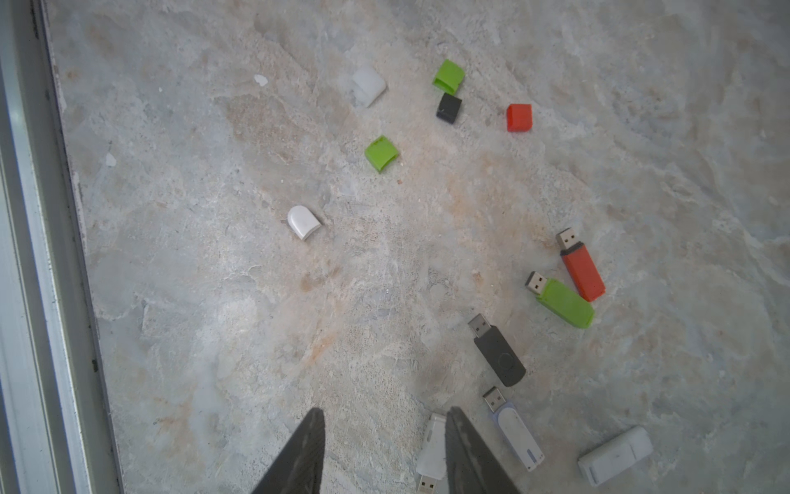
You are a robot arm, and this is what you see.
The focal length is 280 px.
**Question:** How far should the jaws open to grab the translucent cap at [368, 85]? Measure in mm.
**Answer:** I'd say 24 millimetres.

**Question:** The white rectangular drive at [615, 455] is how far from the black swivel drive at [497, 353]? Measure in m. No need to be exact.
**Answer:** 0.12 metres or so.

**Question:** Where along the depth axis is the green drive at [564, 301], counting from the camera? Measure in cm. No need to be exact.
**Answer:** Looks like 21 centimetres.

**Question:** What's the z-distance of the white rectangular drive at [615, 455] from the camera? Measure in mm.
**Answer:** Its depth is about 209 millimetres.

